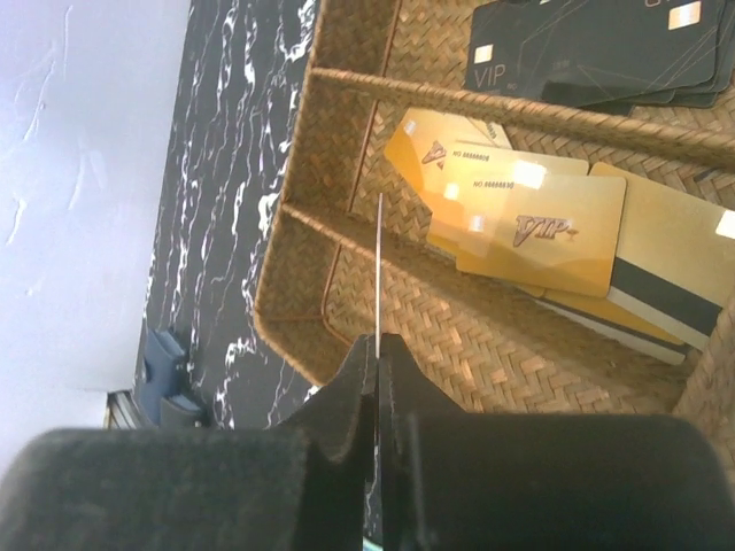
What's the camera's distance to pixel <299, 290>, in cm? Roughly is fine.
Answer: 36 centimeters
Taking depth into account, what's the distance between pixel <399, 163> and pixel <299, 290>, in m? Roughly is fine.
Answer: 0.11 meters
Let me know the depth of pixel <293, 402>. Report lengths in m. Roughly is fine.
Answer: 0.42 meters
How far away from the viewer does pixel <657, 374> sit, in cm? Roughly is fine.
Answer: 20 centimeters
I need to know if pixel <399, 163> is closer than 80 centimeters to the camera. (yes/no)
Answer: yes
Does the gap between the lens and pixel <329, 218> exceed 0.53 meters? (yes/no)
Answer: no
